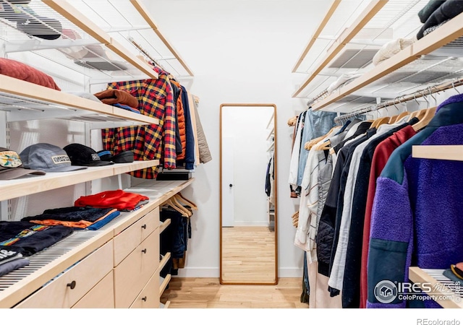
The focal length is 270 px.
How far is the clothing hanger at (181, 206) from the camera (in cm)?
228.9
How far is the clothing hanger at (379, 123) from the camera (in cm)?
125.4
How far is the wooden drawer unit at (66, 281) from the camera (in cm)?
79.5
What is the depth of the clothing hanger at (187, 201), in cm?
252.9
